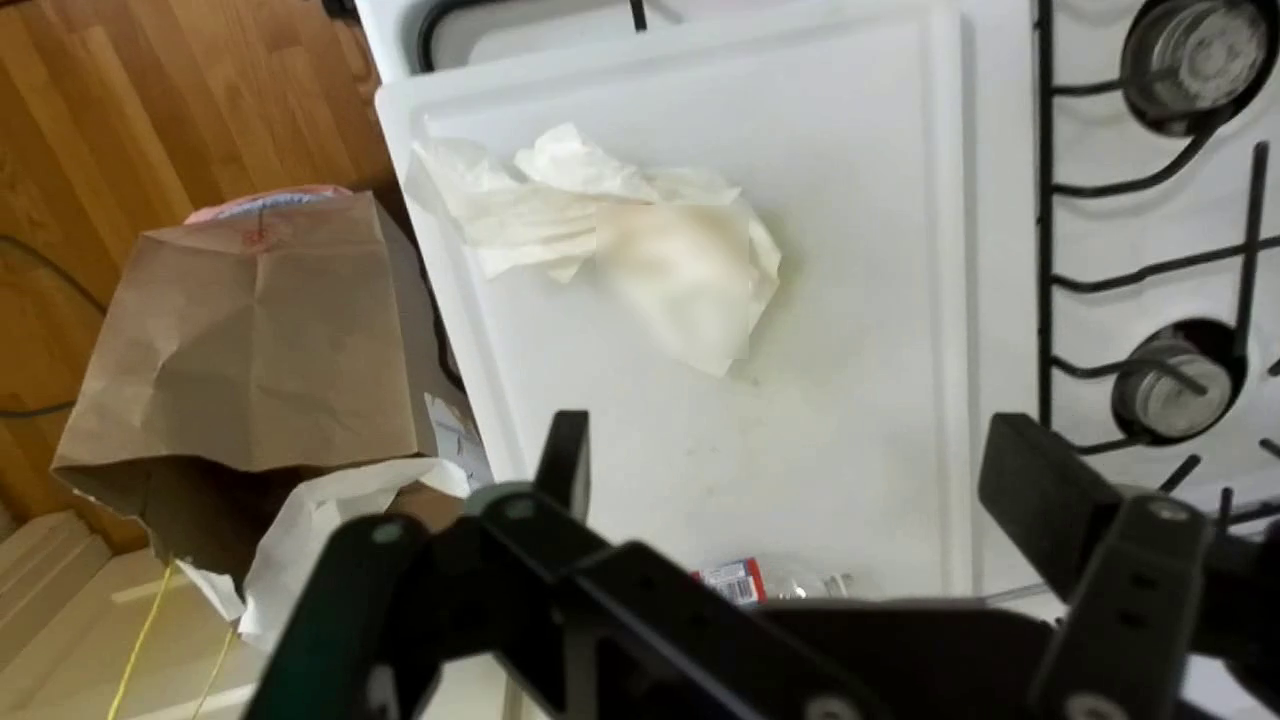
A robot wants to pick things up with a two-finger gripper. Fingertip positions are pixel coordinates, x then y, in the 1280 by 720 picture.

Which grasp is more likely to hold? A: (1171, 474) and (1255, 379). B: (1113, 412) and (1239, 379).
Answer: B

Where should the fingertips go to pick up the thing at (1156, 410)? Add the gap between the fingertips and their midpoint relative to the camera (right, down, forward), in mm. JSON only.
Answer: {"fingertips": [[1136, 442], [1219, 343]], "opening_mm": 80, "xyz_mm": [350, 20, 484]}

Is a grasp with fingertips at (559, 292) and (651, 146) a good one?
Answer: Yes

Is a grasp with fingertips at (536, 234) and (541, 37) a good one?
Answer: No

